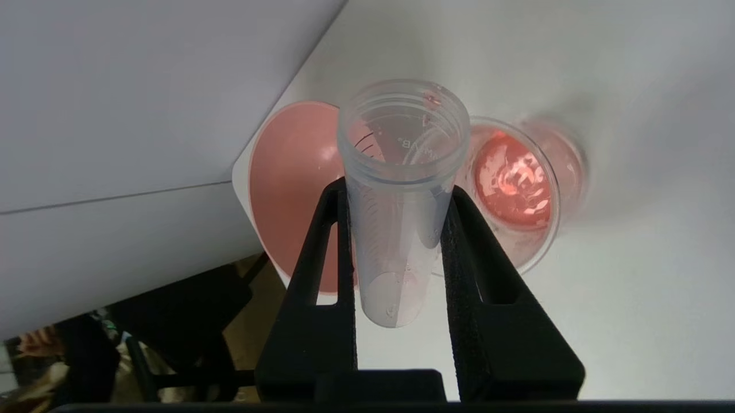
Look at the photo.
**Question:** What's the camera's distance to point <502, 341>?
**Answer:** 0.070 metres or so.

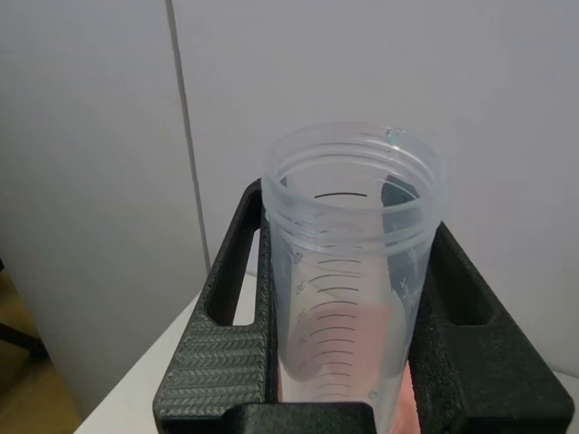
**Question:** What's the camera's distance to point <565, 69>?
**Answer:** 0.215 metres or so.

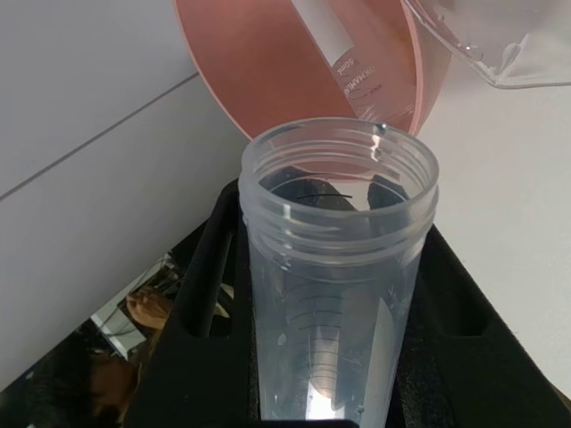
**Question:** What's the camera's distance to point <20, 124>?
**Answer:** 0.310 metres or so.

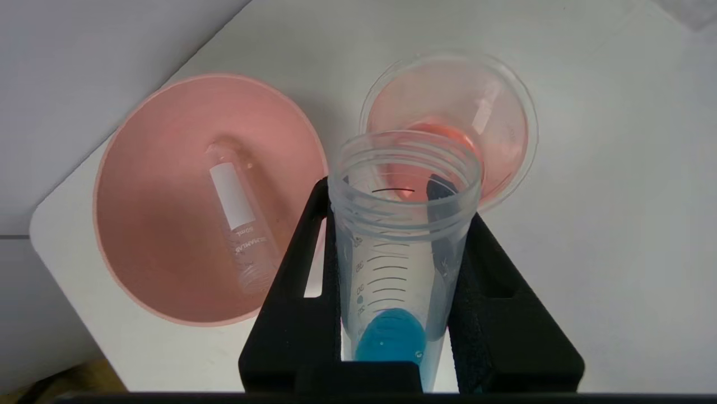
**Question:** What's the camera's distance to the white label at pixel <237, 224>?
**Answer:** 0.227 metres or so.

